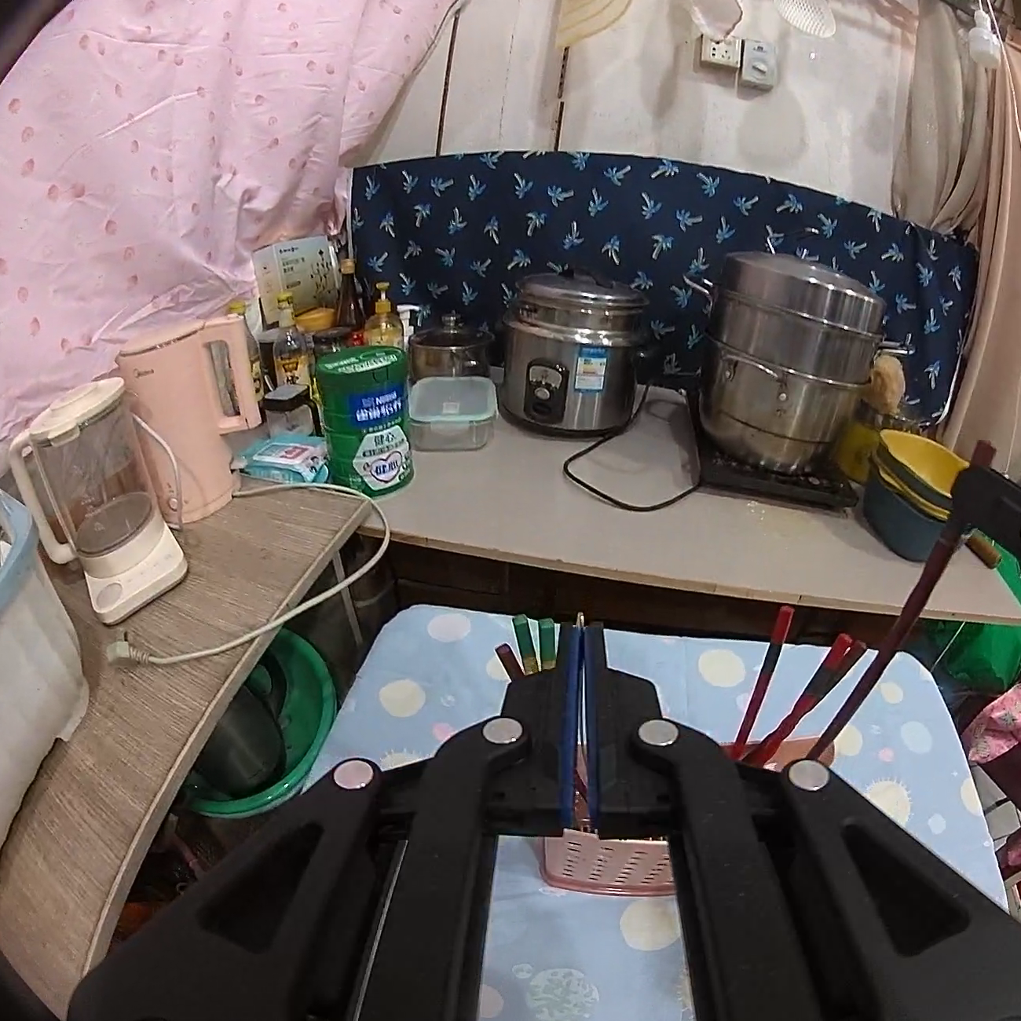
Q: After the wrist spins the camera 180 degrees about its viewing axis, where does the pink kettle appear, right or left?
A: Right.
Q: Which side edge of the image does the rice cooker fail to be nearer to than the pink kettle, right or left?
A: Left.
